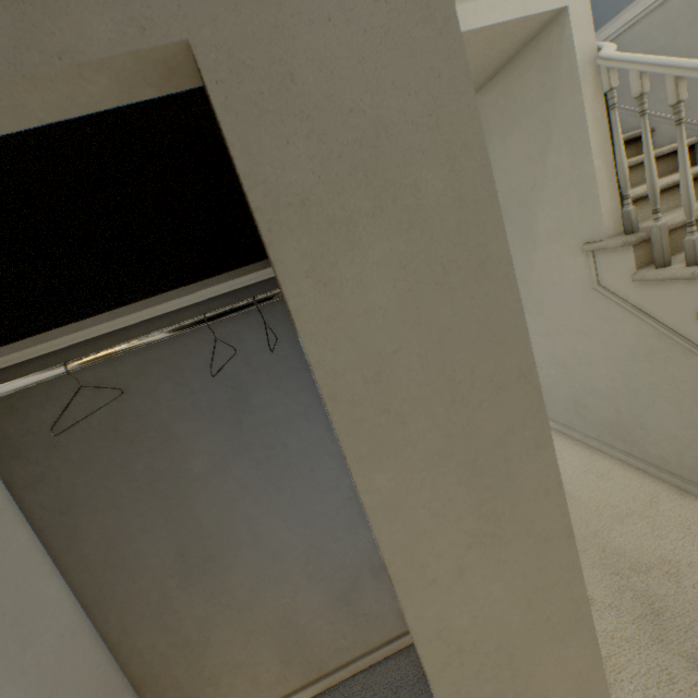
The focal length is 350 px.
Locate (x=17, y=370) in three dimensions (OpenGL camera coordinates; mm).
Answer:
(-1073, -69, -1132)

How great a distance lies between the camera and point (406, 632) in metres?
1.62

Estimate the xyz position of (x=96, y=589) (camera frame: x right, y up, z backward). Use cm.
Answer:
(-93, -89, -129)

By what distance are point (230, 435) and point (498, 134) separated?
7.87 feet

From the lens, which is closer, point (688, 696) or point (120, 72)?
point (120, 72)

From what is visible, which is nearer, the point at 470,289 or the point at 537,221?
the point at 470,289

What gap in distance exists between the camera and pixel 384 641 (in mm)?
1606

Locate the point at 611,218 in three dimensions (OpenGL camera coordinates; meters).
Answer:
(1.36, 0.68, -1.81)

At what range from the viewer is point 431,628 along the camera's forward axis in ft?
2.52

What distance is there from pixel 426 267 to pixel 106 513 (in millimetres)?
1402

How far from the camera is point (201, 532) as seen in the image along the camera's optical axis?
4.41 ft

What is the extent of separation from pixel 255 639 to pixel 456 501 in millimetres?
1312

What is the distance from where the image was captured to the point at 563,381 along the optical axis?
8.23 ft

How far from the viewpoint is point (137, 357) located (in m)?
1.20

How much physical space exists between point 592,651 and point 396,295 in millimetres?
1055

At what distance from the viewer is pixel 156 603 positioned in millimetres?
1348

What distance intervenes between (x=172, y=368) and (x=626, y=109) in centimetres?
354

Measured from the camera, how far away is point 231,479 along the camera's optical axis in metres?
1.34

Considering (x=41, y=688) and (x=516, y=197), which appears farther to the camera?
(x=516, y=197)

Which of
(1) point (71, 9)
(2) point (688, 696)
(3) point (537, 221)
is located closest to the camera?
(1) point (71, 9)

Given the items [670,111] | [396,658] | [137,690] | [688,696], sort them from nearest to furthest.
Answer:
[688,696]
[137,690]
[396,658]
[670,111]

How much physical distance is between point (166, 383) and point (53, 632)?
0.88 meters

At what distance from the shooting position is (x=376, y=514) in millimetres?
697
